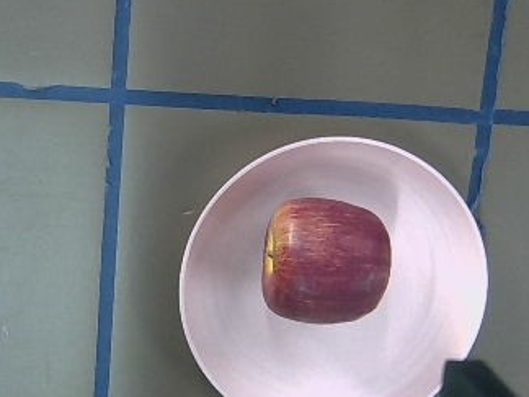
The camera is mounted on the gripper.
Q: Hmm, which would you say is smaller in real life, the apple located at (327, 249) or the bowl located at (306, 379)?
A: the apple
Q: Answer up or down. In the frame, which way is the bowl located at (306, 379) from the apple located at (327, 249)?
A: down
